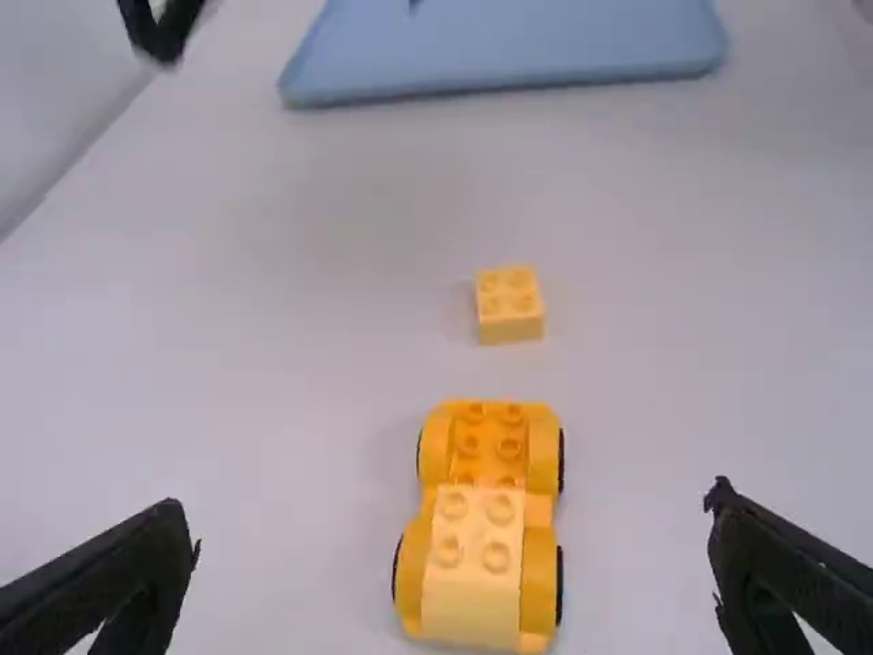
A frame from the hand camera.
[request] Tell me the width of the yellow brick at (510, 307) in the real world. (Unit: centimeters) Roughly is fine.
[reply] Looks like 3 centimeters.
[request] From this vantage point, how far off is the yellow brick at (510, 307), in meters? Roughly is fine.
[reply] 0.27 meters or so.
